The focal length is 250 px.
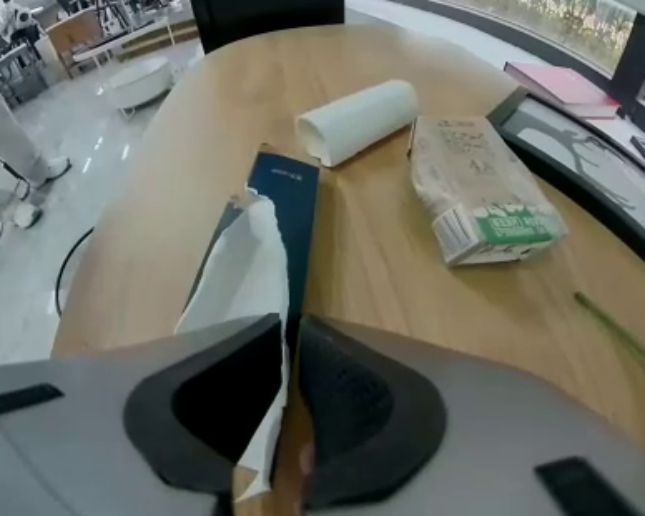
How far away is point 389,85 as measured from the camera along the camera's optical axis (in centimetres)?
17.7

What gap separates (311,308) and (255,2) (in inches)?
27.14

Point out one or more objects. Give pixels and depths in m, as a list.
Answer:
- crumpled white paper (238, 270): 0.121 m
- wooden table (376, 260): 0.140 m
- crumpled carton (479, 193): 0.118 m
- dark blue packet (290, 207): 0.132 m
- white roll (356, 122): 0.162 m

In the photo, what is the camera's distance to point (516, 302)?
12.6 centimetres

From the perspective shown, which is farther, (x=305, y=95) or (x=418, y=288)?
(x=305, y=95)

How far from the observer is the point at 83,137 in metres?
0.996

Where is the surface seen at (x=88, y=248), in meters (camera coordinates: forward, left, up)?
(0.138, 0.164, -0.003)

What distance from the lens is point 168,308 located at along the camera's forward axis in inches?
4.89

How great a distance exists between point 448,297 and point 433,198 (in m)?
0.051

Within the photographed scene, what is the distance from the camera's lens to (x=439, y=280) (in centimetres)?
13.4

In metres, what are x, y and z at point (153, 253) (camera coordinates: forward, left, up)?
(0.140, 0.105, -0.002)

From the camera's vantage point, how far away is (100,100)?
125.3 cm

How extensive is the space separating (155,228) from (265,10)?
2.078ft

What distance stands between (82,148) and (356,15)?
158.6 cm

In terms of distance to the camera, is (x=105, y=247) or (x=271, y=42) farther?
(x=271, y=42)

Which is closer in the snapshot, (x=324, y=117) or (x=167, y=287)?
(x=167, y=287)

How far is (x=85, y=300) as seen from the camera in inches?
4.78

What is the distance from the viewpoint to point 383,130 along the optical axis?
17.8cm
